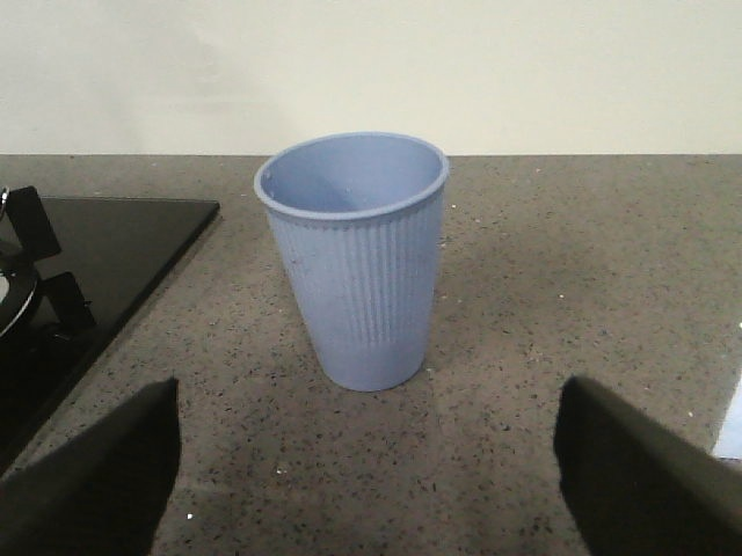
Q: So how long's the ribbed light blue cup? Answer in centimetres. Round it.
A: 12 cm.
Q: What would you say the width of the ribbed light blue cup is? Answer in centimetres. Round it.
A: 7 cm.
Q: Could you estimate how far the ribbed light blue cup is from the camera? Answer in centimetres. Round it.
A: 27 cm.
